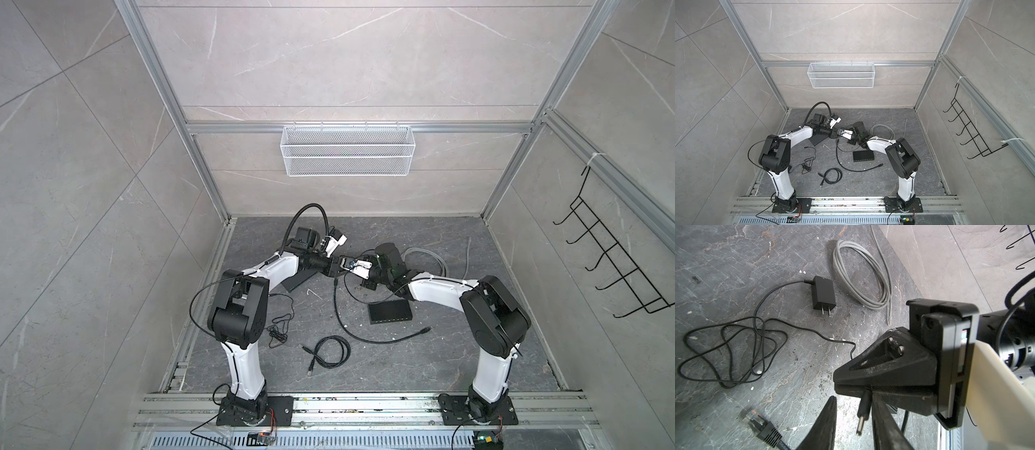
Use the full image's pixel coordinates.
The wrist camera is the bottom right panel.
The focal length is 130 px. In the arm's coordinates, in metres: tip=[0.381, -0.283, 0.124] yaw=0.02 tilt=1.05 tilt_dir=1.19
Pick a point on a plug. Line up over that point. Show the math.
Plug: at (863, 412)
Where the gripper would land: (853, 404)
Gap right in the picture ≈ -0.001 m
Gap up in the picture ≈ -0.004 m
Picture right, in the arm's axes = (cos(yaw), sin(yaw)) = (cos(0.02), sin(0.02)) = (1.000, 0.020)
Picture up, in the arm's axes = (-sin(yaw), cos(yaw)) = (-0.020, 1.000)
Move = gap right · picture right + gap up · picture up = -0.001 · (1.000, 0.020) + (-0.004) · (-0.020, 1.000) = (-0.001, -0.004) m
New position = tip + move = (0.381, -0.283) + (-0.001, -0.004) = (0.380, -0.287) m
Distance to move = √((-0.001)² + (-0.004)²) = 0.004 m
Lined up to begin with (within 0.02 m)? 0.004 < 0.02, so yes
